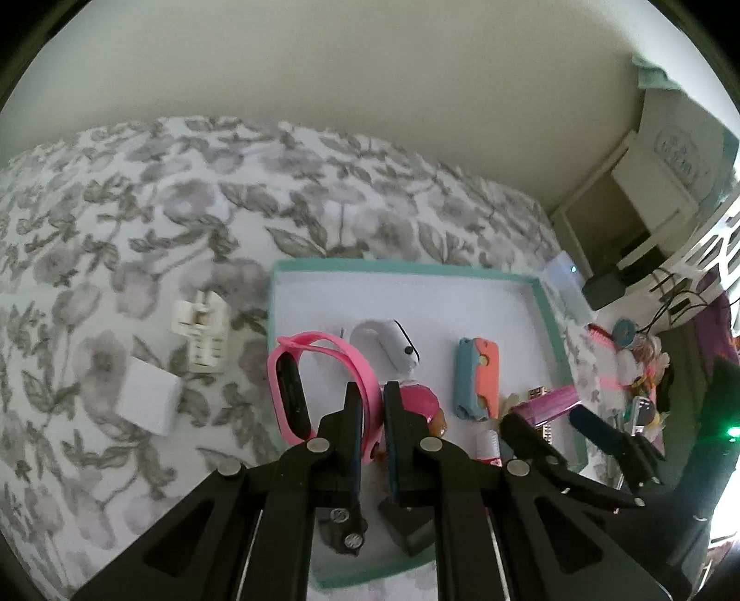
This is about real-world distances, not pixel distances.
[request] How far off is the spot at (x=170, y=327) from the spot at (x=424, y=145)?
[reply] The distance is about 45.1 centimeters.
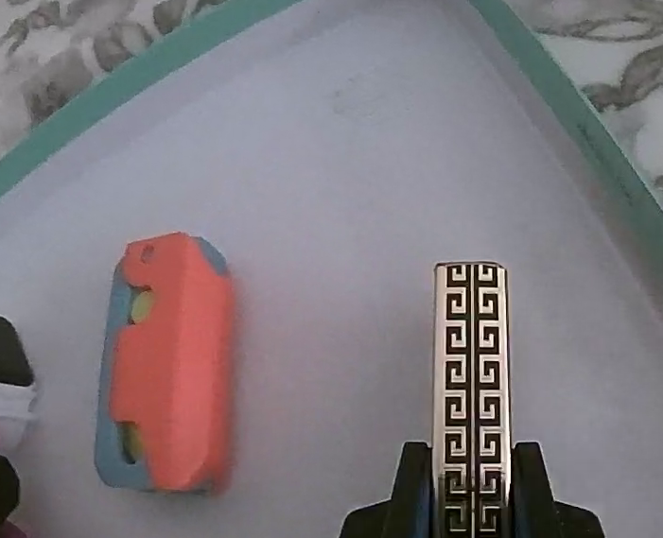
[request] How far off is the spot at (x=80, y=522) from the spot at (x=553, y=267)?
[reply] The distance is about 16.5 centimeters.
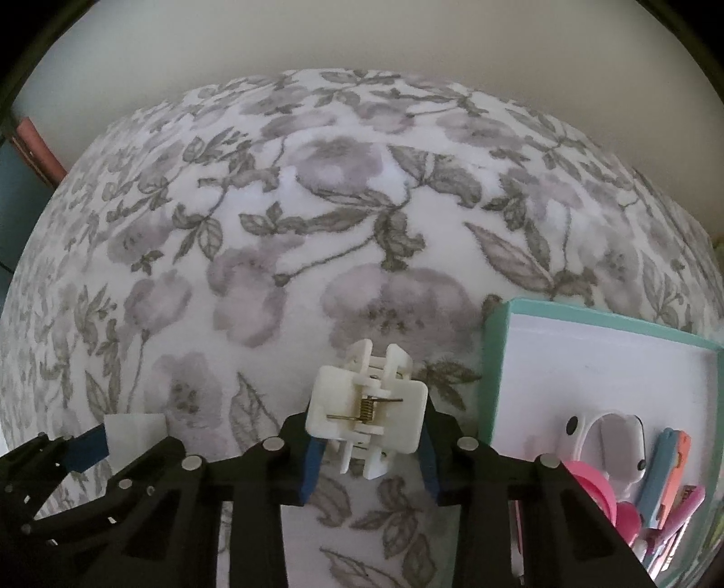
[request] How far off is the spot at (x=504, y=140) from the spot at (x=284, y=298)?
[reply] The distance is about 21.9 centimeters.
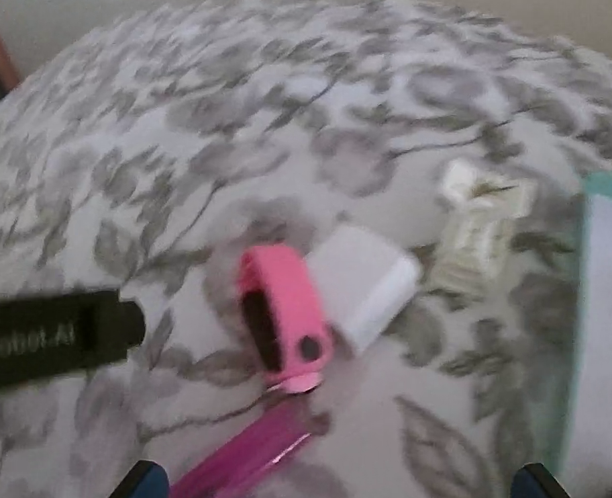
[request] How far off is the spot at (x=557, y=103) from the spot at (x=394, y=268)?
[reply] The distance is about 19.2 centimeters.
